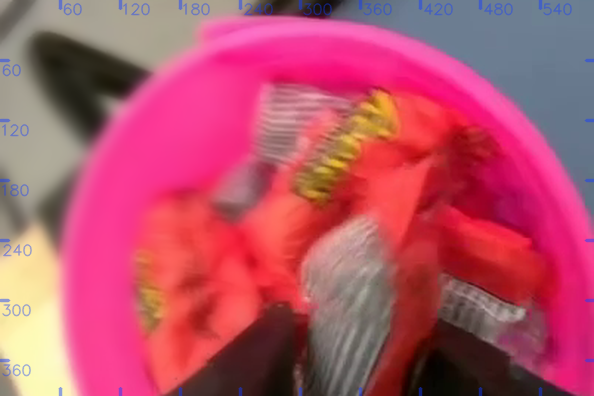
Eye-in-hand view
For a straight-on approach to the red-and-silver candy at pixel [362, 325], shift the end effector 0.0 inches to the right and 0.6 inches up.
